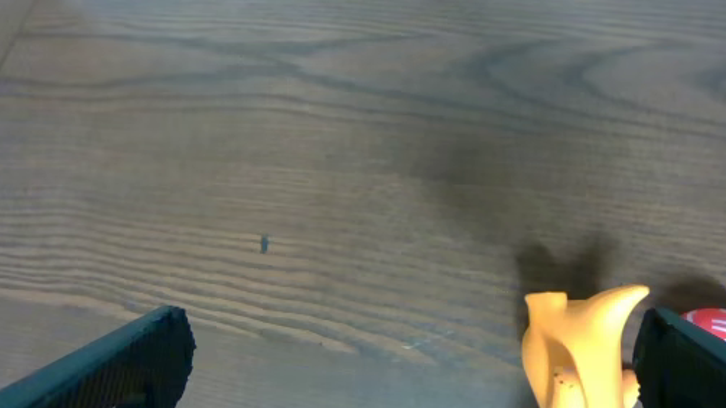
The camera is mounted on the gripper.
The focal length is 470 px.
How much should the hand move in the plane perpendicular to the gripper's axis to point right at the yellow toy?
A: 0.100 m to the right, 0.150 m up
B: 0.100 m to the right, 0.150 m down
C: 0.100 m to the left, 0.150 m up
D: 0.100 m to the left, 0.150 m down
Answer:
B: 0.100 m to the right, 0.150 m down
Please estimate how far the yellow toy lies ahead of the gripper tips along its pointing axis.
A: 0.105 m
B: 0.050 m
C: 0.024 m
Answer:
A: 0.105 m
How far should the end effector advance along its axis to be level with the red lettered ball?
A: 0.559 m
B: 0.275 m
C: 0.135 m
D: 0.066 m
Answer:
C: 0.135 m
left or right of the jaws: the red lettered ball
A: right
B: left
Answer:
A: right
